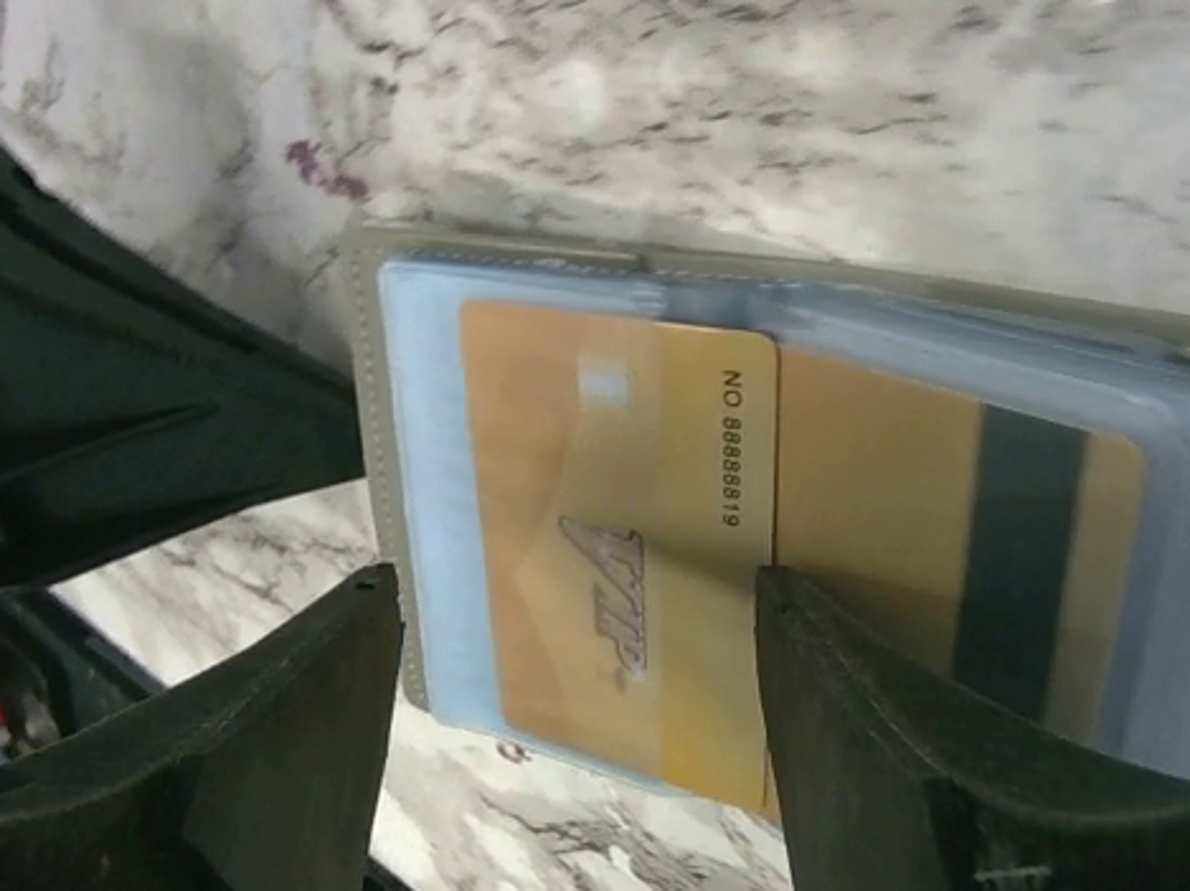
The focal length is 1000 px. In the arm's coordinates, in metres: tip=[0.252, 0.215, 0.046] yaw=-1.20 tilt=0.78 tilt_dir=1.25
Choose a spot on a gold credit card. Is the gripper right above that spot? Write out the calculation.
Gold credit card: pixel (620, 432)
Spot straight below the gripper: (638, 548)
Offset right in the picture ~ -0.003 m
Offset up in the picture ~ 0.019 m
Picture right, in the arm's axes = (cos(yaw), sin(yaw)) = (cos(-1.20), sin(-1.20)) = (0.362, -0.932)
Picture up, in the arm's axes = (-sin(yaw), cos(yaw)) = (0.932, 0.362)
Move = offset right * picture right + offset up * picture up = -0.003 * (0.362, -0.932) + 0.019 * (0.932, 0.362) = (0.017, 0.010) m
Goal = tip + move = (0.252, 0.215) + (0.017, 0.010) = (0.269, 0.225) m
Distance to move = sqrt(0.017**2 + 0.010**2) = 0.01972 m
Lined up (within 0.02 m)? 0.01972 < 0.02, so yes
